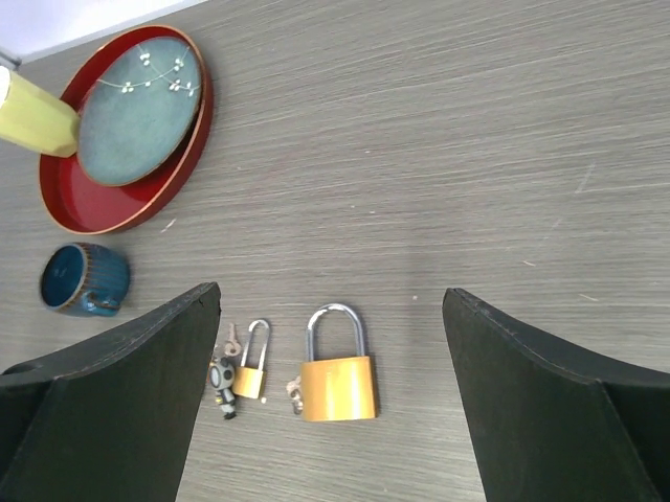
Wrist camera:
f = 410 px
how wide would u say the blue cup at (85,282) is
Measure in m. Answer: Around 0.095 m
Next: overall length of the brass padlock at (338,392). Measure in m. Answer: Around 0.098 m
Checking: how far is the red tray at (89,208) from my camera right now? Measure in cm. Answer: Around 55.0 cm
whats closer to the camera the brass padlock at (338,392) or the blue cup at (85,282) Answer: The brass padlock
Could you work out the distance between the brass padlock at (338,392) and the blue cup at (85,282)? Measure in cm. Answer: Around 29.9 cm
